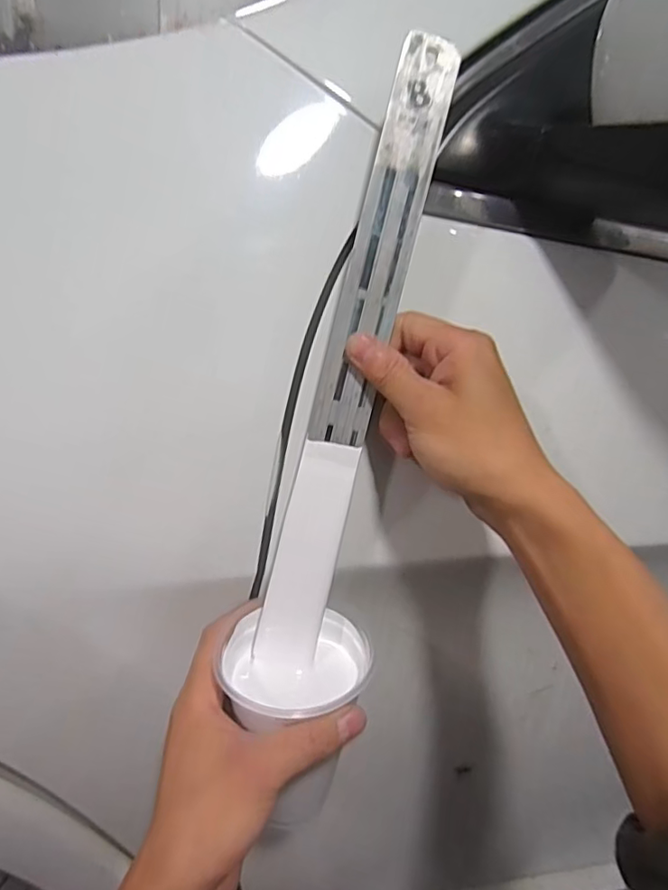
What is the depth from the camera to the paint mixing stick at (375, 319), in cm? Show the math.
Edge pixels: (432, 36), (279, 674)
True size across the line of sight ~ 35.9 cm
Size in pixels = sqrt((432 - 279)**2 + (674 - 36)**2) = 656 px
Focal length ~ 560 px
Depth = focal length * true size / size in pixels = 560 * 35.9 / 656 = 30.6 cm
